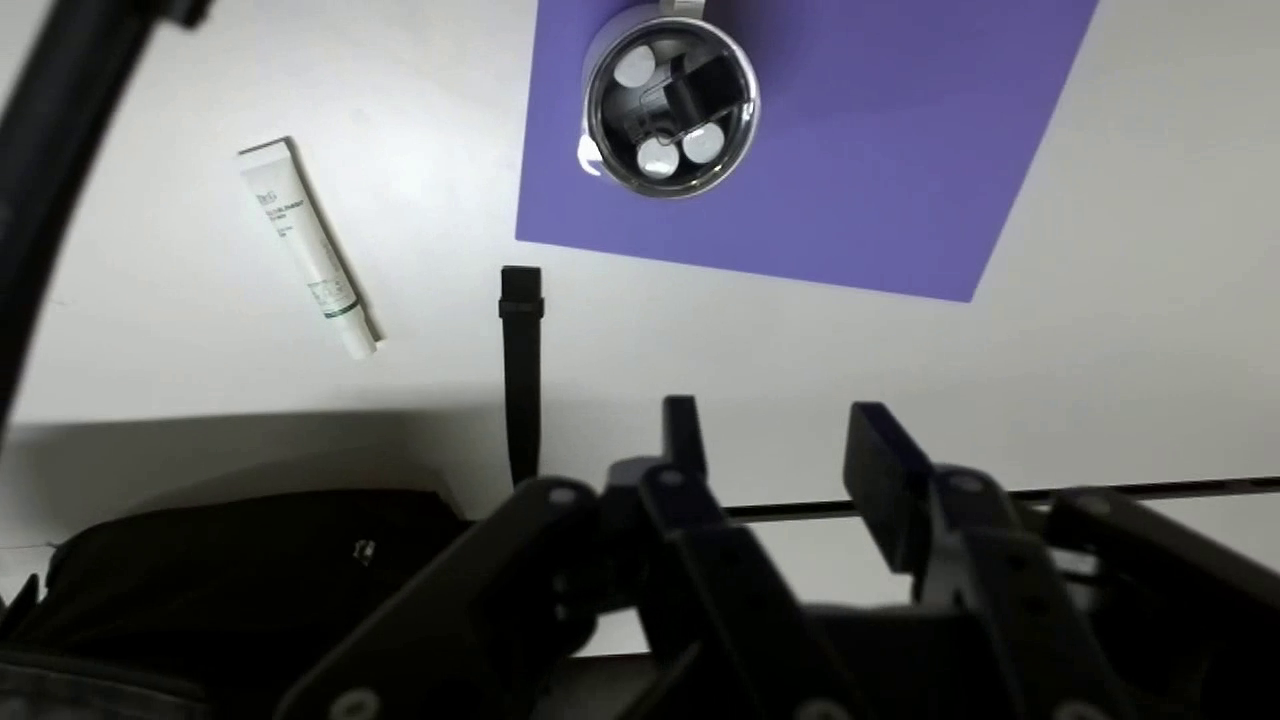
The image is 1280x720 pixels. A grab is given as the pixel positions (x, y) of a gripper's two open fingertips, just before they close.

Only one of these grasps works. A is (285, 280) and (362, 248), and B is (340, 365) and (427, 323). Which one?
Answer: A

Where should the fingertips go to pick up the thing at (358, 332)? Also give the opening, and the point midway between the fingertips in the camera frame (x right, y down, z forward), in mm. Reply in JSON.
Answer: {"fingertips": [[291, 271], [352, 248]], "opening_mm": 43, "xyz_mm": [-206, -66, 470]}

